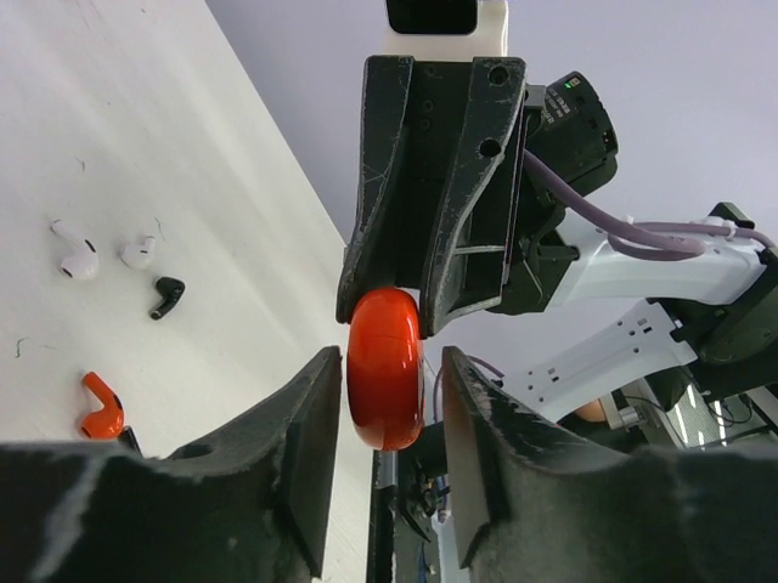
Input: Do I correct left or right to get aligned with the black earbud at (172, 288)? Reply in plain English.
Output: Measured against the claw, the black earbud at (172, 288) lies left.
Input: right of the claw: the white earbud at (82, 266)? (Y/N)
Output: N
Input: Compute the distance along the gripper's forward axis from the finger tips to the black earbud at (172, 288). [meters] Reply in plain English.
Output: The forward distance from the fingertips along the approach axis to the black earbud at (172, 288) is 0.11 m.
Input: How far must I push the gripper forward so the fingertips line up with the white earbud at (82, 266), in meters? Reply in plain English.
Output: Along where the gripper points, the separation between its tips and the white earbud at (82, 266) is 0.08 m.
Input: Tell me how far into the scene the orange earbud at (384, 361) sits, measured from the camera. [meters] Reply in plain English.
Output: Looking through the camera, the orange earbud at (384, 361) is about 0.13 m away.
